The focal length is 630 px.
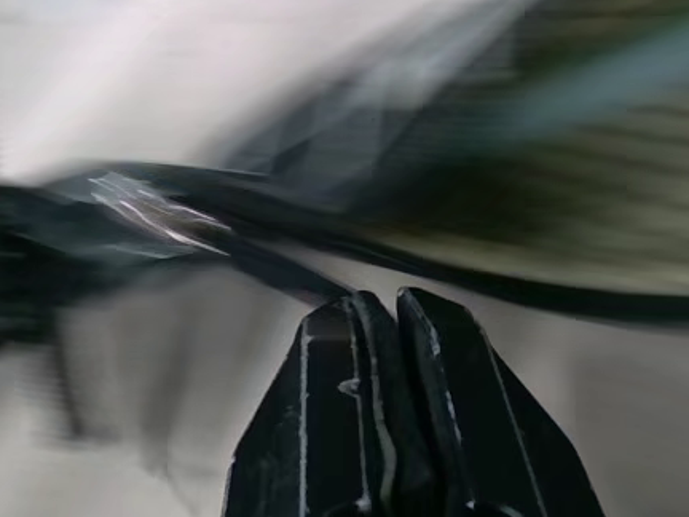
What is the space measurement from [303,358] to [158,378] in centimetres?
14.4

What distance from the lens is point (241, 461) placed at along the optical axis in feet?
0.210

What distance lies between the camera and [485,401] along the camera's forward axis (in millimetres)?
67

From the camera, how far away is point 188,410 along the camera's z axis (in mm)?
191

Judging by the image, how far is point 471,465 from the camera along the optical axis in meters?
0.060

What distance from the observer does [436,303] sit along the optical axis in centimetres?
8.4

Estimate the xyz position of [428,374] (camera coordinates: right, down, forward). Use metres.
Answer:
(0.009, 0.013, 0.071)

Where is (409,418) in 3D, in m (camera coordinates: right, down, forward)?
(0.007, 0.017, 0.067)

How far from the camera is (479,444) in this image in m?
0.062

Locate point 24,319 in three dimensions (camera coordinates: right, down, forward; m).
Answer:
(-0.094, 0.018, 0.179)

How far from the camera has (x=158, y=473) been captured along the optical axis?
18.6cm

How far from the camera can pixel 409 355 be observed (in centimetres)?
7.6

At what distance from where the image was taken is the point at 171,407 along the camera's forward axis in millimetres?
194
